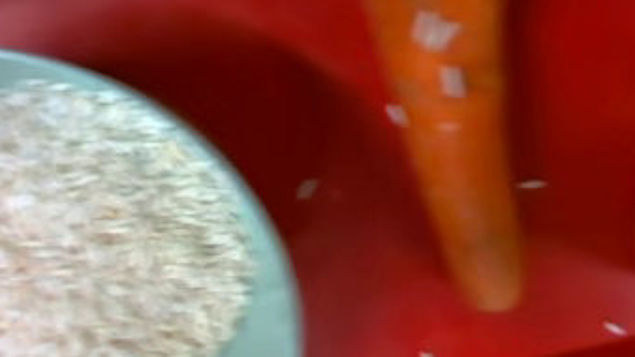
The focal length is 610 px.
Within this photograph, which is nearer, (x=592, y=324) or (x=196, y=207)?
(x=196, y=207)

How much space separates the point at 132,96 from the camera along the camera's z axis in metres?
0.15

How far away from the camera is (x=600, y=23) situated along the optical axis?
0.506ft

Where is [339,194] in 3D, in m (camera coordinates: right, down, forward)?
(0.006, 0.004, 0.168)

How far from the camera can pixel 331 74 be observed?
0.16 meters

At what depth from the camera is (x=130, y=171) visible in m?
0.16

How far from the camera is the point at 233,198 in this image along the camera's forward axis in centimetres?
16.2

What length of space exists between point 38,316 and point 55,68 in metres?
0.07

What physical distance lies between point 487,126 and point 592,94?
0.04 meters

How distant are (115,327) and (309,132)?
0.07m

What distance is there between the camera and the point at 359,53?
0.16 metres

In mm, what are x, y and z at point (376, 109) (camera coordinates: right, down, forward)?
(16, -18, 161)

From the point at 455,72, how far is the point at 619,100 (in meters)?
0.06

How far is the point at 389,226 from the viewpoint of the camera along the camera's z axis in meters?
0.17

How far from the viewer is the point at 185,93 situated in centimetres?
15.9

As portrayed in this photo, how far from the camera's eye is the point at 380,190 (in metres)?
0.17

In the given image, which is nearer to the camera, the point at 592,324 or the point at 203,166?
the point at 203,166

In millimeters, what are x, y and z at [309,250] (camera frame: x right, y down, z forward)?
(-2, 21, 174)

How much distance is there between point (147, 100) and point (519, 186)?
102 millimetres

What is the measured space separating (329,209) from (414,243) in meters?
0.03
